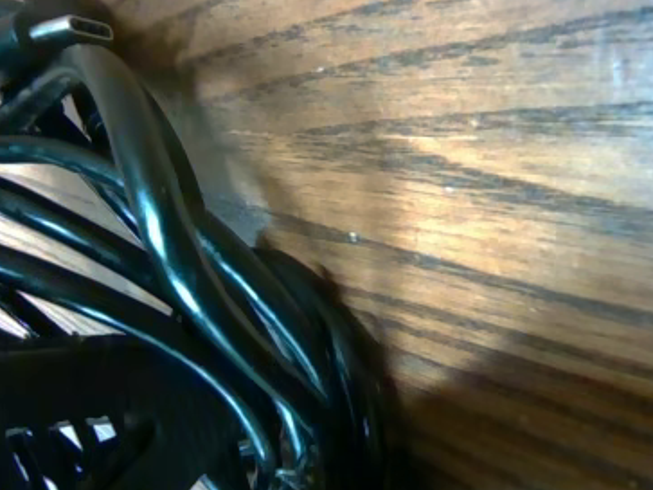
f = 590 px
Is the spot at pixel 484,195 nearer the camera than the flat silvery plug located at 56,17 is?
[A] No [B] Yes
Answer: B
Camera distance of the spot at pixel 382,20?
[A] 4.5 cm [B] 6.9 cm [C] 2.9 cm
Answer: B
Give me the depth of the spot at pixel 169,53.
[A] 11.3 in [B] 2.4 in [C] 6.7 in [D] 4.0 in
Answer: D
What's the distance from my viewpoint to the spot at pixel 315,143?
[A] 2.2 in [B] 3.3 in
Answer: B
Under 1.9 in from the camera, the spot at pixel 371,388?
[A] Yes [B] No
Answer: B
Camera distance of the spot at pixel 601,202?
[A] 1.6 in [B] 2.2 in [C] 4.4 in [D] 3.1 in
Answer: B
